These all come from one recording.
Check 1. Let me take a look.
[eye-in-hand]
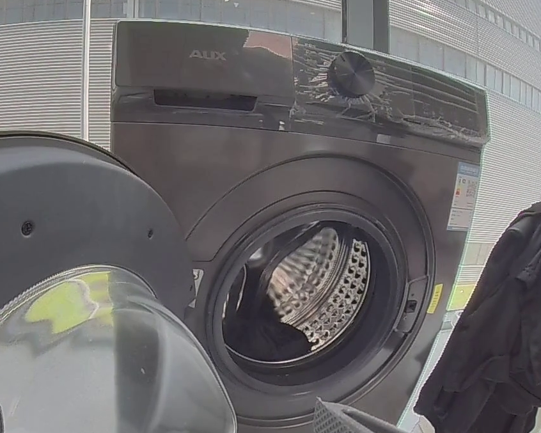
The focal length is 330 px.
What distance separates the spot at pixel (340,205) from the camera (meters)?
approximately 0.484 metres

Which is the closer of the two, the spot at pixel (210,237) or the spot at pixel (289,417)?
the spot at pixel (210,237)

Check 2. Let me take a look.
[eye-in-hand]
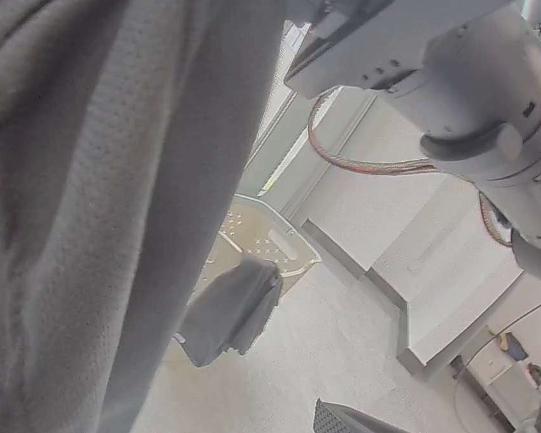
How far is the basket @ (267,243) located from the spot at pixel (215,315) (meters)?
approximately 0.407 metres

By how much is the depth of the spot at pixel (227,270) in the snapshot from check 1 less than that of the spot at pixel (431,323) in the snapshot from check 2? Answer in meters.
1.349 metres

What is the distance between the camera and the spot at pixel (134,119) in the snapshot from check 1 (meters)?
approximately 0.356 metres

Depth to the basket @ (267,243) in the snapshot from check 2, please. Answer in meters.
approximately 0.989 metres

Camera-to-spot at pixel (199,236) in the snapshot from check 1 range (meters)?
approximately 0.420 metres

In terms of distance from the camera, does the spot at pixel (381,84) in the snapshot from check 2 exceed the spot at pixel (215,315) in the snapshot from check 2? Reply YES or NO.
NO

